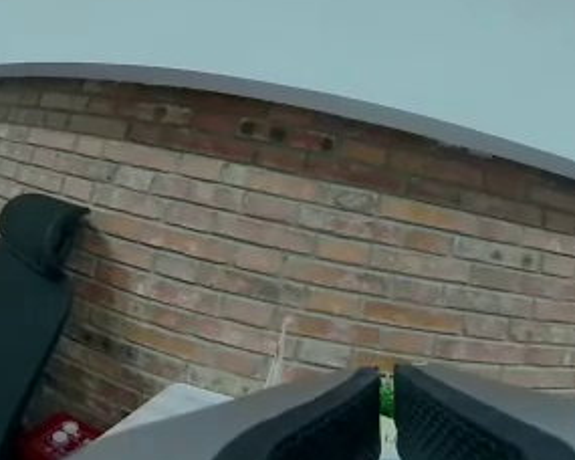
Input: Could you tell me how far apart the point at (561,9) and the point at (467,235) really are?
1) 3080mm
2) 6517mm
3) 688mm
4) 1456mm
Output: 3
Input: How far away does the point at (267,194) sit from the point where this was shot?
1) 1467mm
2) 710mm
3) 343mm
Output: 2
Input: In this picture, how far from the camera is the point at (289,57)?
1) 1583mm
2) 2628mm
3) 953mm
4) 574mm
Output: 4
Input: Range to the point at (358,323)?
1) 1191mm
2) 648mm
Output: 2
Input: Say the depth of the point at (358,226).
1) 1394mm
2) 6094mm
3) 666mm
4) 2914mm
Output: 3
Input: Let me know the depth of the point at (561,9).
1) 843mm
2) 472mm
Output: 2
